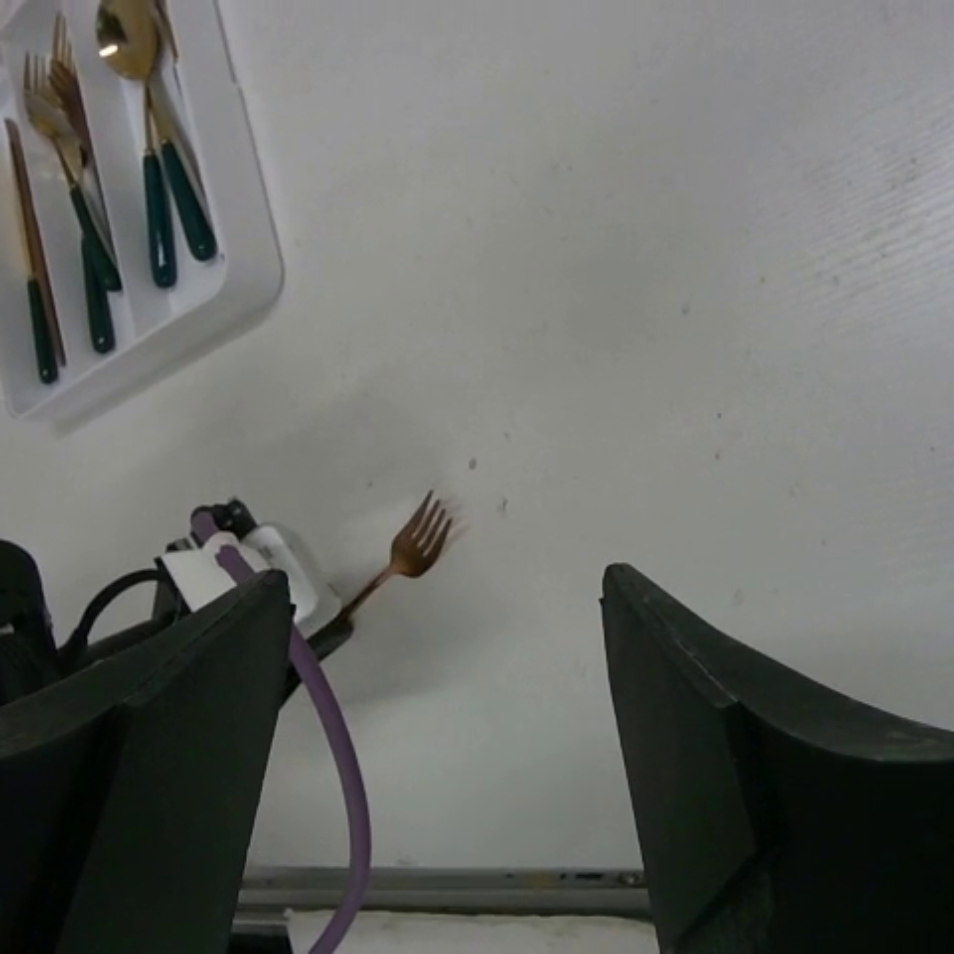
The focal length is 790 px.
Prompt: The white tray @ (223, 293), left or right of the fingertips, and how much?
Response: left 13 cm

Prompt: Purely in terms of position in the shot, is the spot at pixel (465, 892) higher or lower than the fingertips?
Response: lower

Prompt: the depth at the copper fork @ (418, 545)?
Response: about 42 cm

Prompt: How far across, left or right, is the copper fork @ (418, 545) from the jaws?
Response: left 2 cm

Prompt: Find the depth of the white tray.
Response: about 44 cm

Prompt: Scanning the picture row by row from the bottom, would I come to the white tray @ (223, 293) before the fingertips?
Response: no

